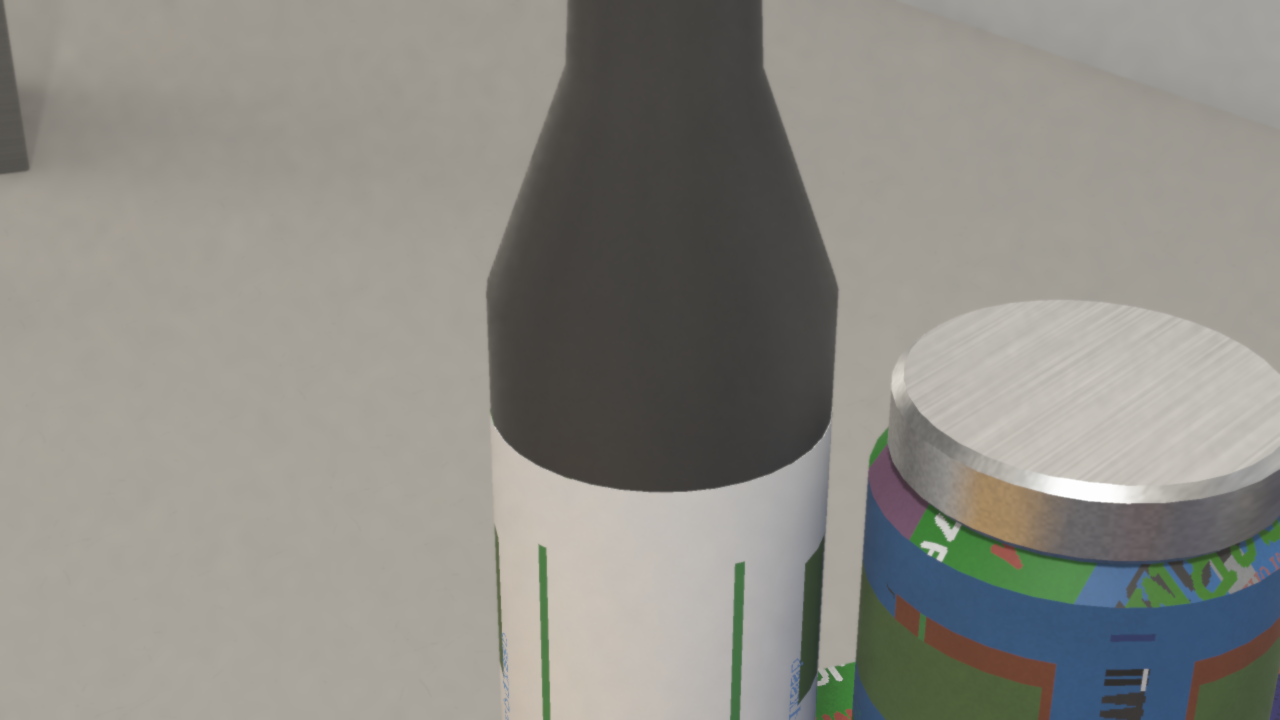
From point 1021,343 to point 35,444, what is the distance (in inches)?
79.90

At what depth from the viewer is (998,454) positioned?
0.32 m

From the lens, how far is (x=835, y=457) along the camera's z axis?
2.21 metres

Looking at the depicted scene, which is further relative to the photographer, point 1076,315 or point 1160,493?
point 1076,315

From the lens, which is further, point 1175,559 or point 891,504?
point 891,504

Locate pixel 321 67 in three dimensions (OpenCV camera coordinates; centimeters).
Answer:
(-54.2, -49.8, 334.9)

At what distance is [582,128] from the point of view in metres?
0.31

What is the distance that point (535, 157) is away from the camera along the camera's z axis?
12.63 inches

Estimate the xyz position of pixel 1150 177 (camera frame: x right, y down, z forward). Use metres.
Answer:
(0.761, -0.272, 2.933)

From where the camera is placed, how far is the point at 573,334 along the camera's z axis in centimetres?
31.2

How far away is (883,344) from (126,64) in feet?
5.13

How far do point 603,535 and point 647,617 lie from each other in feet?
0.06

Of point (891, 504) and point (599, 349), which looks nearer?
point (599, 349)

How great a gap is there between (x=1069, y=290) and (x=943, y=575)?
91.56 inches

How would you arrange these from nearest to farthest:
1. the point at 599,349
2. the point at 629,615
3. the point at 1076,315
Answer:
the point at 599,349 → the point at 629,615 → the point at 1076,315

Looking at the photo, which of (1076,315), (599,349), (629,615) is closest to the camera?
(599,349)

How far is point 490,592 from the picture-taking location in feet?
6.50

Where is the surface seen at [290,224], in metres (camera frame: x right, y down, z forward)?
(-0.493, -0.191, 2.775)

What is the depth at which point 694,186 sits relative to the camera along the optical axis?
305mm

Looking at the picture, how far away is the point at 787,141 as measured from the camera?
0.32m

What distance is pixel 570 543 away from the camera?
32.9 centimetres

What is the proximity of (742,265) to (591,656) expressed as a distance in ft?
0.25

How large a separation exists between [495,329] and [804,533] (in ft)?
0.21
